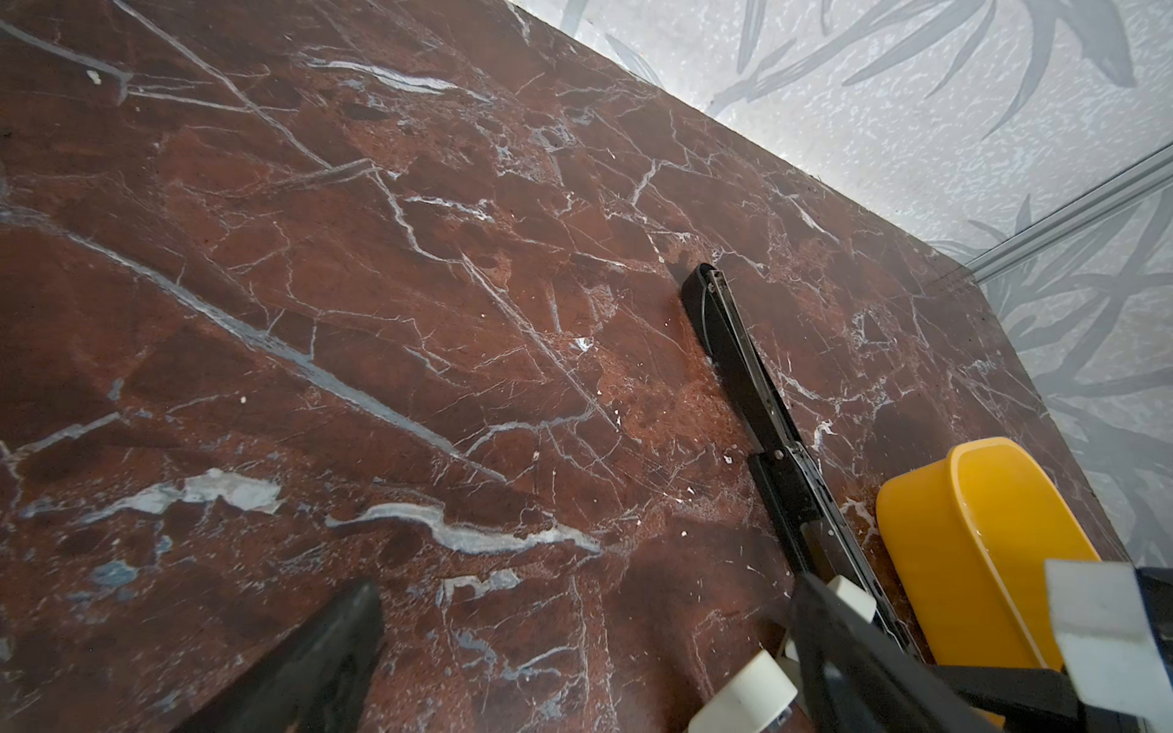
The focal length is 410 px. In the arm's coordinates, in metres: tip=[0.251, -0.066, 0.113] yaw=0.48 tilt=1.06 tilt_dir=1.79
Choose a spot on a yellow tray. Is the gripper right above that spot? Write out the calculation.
Yellow tray: at (947, 538)
Where the gripper would land: (473, 615)
Gap right in the picture ≈ 0.290 m
Gap up in the picture ≈ 0.040 m
Picture right, in the arm's axes = (cos(yaw), sin(yaw)) = (cos(0.48), sin(0.48)) = (0.887, 0.462)
Picture up, in the arm's axes = (-sin(yaw), cos(yaw)) = (-0.462, 0.887)
Move = gap right × picture right + gap up × picture up = 0.290 × (0.887, 0.462) + 0.040 × (-0.462, 0.887) = (0.239, 0.169) m
Goal = tip + move = (0.251, -0.066) + (0.239, 0.169) = (0.490, 0.103) m
Length of the move = √(0.239² + 0.169²) = 0.293 m
Lined up (within 0.02 m)? 0.293 ≥ 0.02, so no
